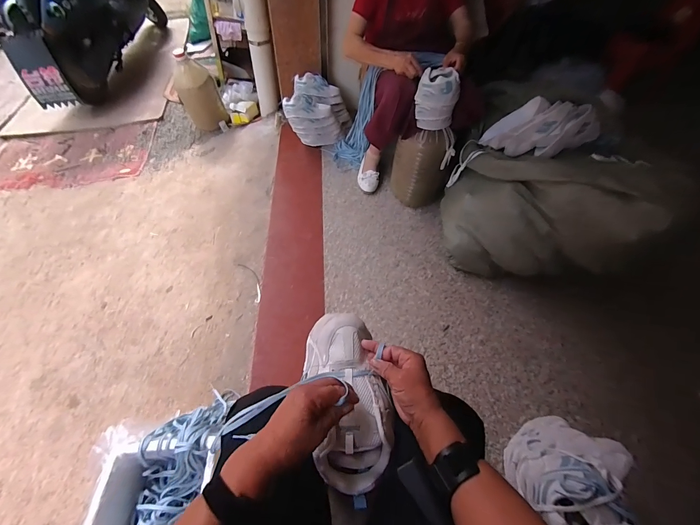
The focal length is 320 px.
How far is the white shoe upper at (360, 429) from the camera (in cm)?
47.5
